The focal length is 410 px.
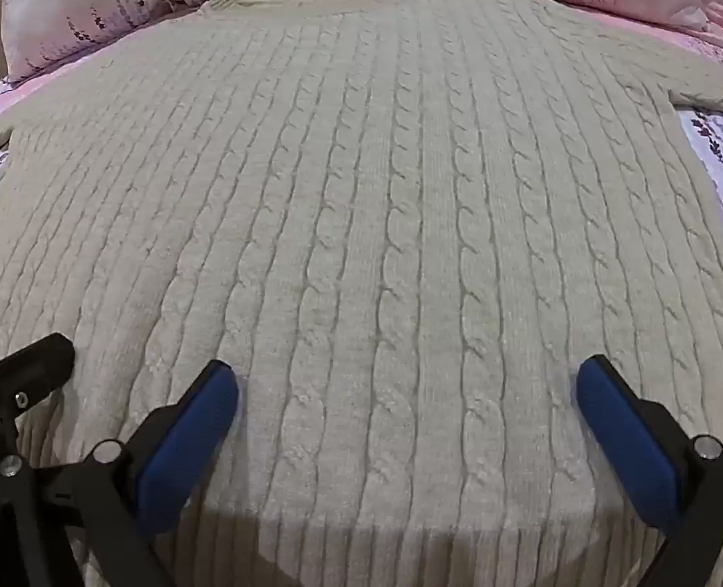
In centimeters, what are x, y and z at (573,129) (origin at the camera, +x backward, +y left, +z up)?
(-16.6, -10.2, 7.8)

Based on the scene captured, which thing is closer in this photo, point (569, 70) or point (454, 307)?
point (454, 307)

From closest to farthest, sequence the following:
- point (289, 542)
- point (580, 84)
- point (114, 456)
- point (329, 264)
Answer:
point (114, 456) < point (289, 542) < point (329, 264) < point (580, 84)

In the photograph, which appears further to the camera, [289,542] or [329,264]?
[329,264]

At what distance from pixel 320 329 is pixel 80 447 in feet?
0.294

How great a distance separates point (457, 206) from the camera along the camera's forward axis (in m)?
0.144

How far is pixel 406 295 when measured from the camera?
0.410 feet

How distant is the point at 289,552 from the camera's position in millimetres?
88

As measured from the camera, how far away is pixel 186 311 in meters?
0.125

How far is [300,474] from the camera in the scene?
0.097 meters

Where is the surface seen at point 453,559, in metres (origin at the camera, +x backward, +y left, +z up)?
(-0.083, -0.020, -0.067)

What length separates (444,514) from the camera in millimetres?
89

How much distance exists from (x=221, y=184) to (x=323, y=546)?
5.42 inches

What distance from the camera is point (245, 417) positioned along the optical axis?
10.6 cm

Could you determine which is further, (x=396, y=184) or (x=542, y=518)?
(x=396, y=184)

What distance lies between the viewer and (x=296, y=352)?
0.116m

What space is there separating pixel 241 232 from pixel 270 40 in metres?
0.189

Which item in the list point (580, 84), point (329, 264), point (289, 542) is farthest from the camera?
point (580, 84)

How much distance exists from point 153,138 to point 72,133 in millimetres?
78

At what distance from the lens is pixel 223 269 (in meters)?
0.134

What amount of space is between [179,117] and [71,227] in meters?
0.086

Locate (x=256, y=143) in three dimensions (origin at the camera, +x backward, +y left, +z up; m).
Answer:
(-0.173, 0.049, 0.068)

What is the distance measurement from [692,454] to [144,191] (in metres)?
0.205
